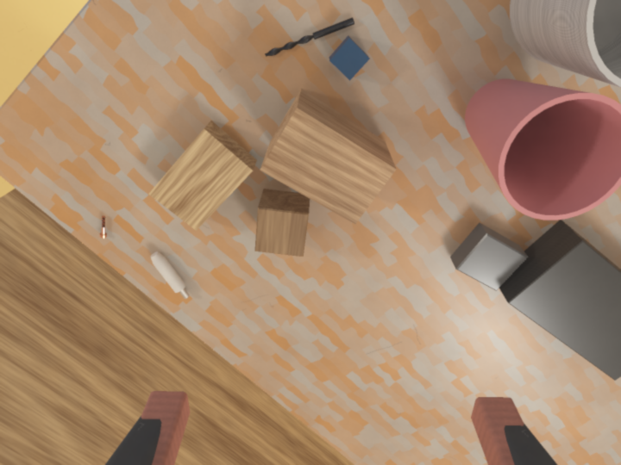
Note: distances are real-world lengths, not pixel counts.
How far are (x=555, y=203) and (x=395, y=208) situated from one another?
0.131 metres

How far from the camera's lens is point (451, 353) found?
0.450 meters

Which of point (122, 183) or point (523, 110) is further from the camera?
point (122, 183)

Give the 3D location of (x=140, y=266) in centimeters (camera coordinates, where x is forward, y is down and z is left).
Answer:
(41.1, 3.1, 15.3)

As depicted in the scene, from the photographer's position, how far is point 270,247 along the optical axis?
0.354 meters

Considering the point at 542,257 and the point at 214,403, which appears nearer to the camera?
the point at 542,257

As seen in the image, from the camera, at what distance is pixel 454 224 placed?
38.3 centimetres

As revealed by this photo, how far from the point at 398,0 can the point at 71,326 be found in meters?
0.638

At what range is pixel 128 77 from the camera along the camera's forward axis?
33.4 centimetres

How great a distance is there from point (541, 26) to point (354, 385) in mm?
359

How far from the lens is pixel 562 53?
256mm

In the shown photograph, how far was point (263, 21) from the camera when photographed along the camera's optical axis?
31.4 cm

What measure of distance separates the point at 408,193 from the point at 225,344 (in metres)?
0.231

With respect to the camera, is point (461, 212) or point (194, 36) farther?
point (461, 212)

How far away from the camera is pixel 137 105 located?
0.343 meters

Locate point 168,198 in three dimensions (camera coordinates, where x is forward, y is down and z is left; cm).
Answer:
(35.2, -2.6, 10.9)

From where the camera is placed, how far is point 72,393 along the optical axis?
0.625 m
